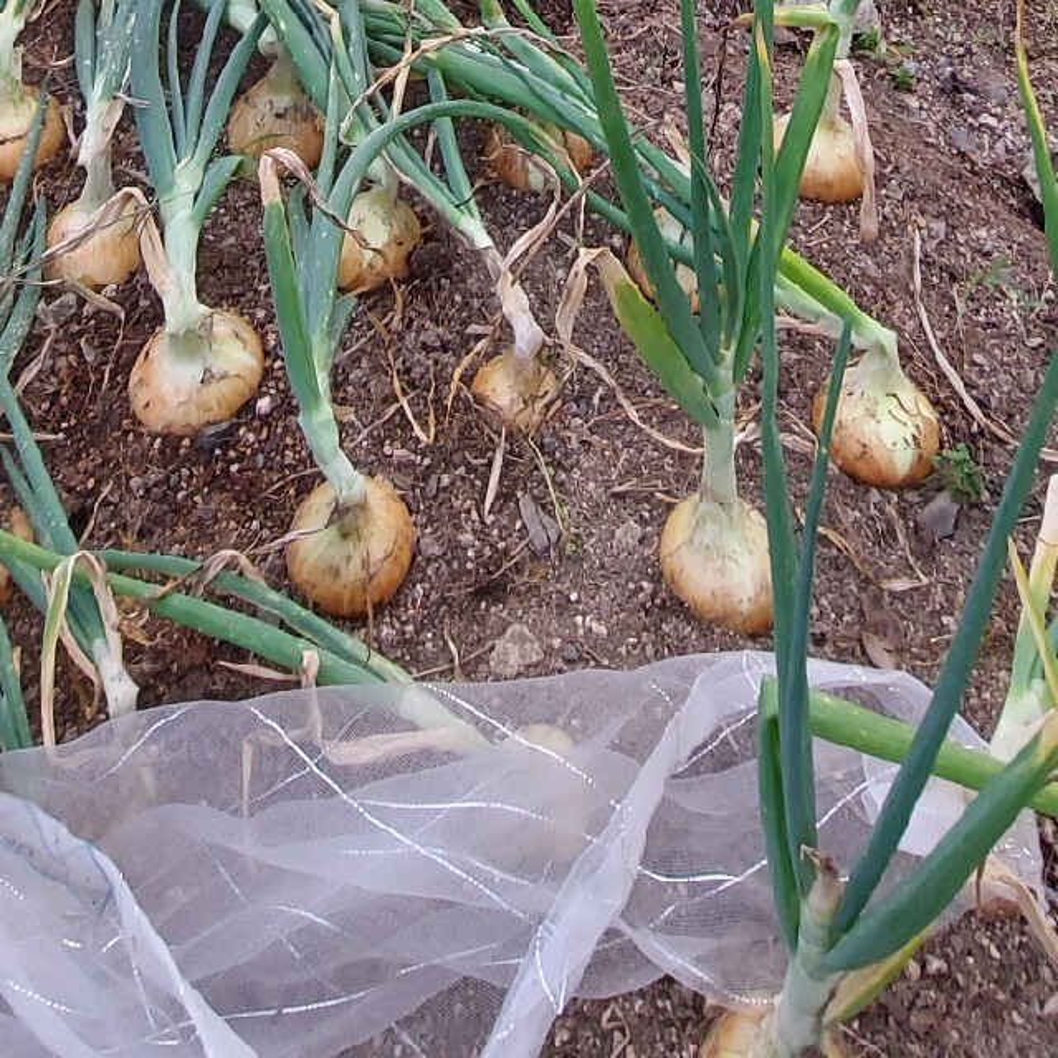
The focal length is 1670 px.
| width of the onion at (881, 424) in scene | 8.0 centimetres. |
